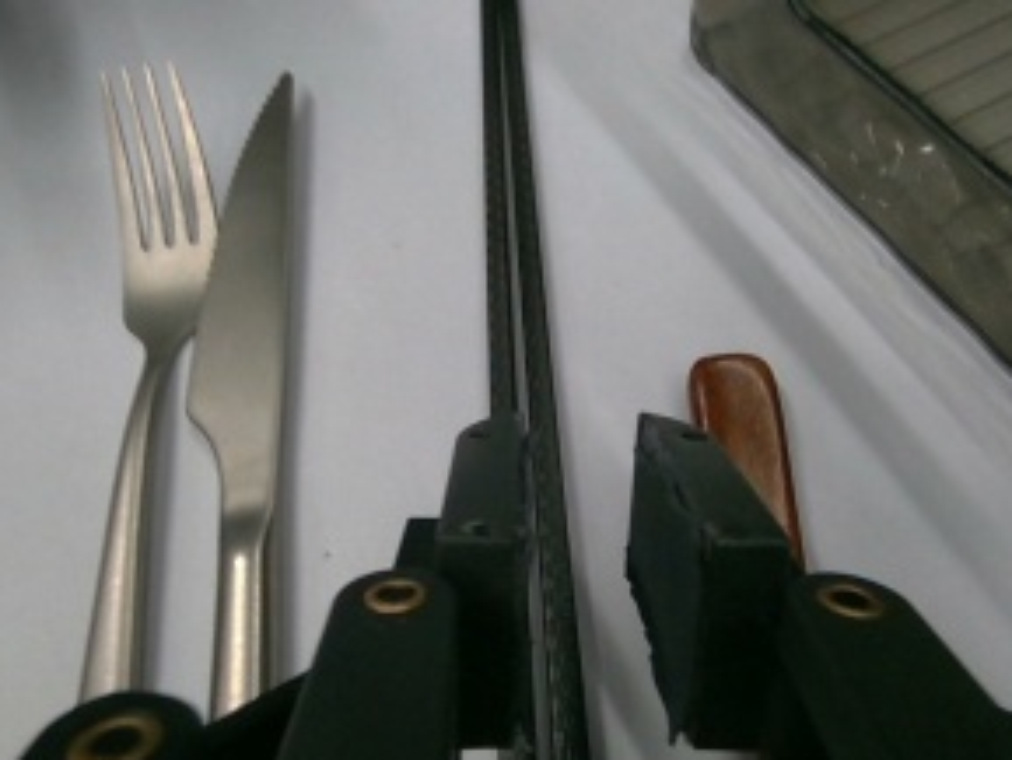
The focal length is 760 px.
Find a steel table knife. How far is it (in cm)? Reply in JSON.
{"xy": [239, 365], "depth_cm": 16.1}
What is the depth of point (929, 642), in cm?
6.3
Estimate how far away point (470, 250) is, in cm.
17.1
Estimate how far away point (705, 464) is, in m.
0.086
